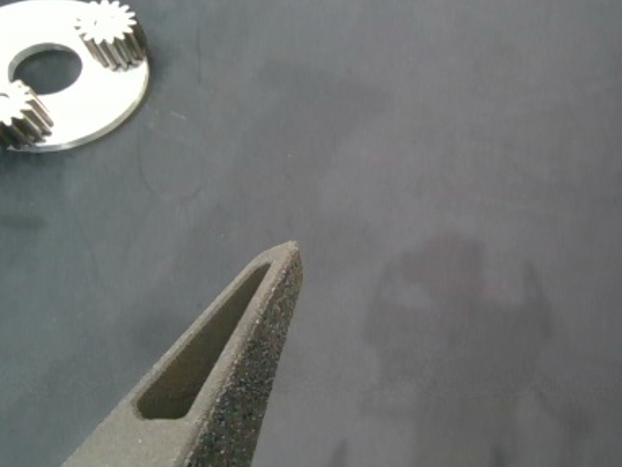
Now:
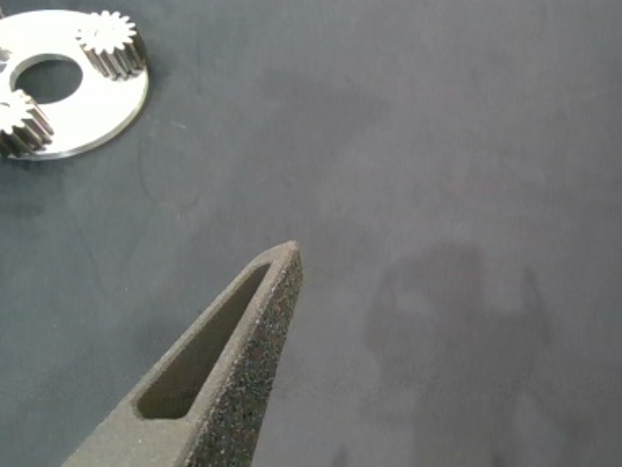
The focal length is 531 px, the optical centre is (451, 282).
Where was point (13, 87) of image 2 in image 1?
[12, 77]
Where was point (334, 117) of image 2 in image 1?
[336, 109]
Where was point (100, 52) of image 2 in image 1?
[99, 42]
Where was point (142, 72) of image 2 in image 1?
[142, 62]
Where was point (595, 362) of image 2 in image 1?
[598, 357]
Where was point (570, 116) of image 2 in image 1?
[574, 109]
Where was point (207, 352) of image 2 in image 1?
on the gripper
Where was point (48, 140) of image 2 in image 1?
[47, 132]
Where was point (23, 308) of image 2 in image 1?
[22, 301]
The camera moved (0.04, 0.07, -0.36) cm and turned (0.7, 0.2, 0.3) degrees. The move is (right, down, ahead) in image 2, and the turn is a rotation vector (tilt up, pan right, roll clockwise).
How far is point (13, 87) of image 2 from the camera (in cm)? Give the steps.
Match in image 1: (12, 77)
Lens distortion: small
Corrected for the turn = (12, 77) rotated by (-0.7, -0.2, -0.3) degrees = (10, 86)
Disparity in x = 10 - 13 = -3 px, too small to triangulate
Depth ≈ 40.1 cm
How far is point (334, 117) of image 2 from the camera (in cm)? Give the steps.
Match in image 1: (336, 109)
Lens distortion: small
Corrected for the turn = (336, 109) rotated by (-0.7, -0.2, -0.3) degrees = (334, 117)
Disparity in x = 334 - 334 = 0 px, too small to triangulate
Depth ≈ 42.9 cm
